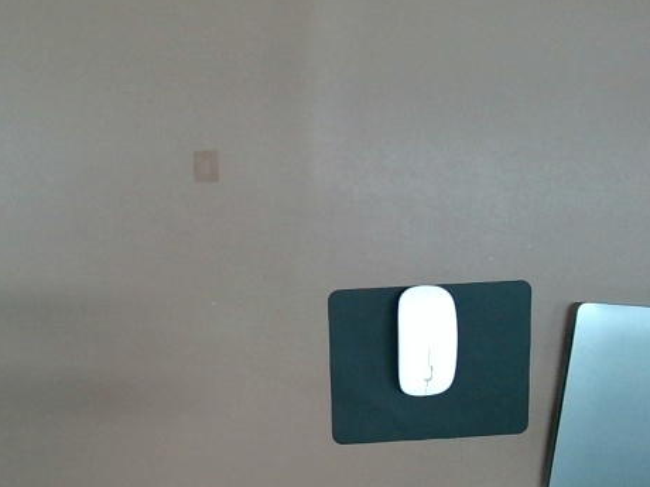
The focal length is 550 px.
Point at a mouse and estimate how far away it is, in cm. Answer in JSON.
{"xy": [426, 308], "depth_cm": 54.2}
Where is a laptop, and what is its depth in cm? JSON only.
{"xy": [628, 425], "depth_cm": 57.3}
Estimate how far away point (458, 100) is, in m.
0.526
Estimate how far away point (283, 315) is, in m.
0.554
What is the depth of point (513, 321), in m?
0.559
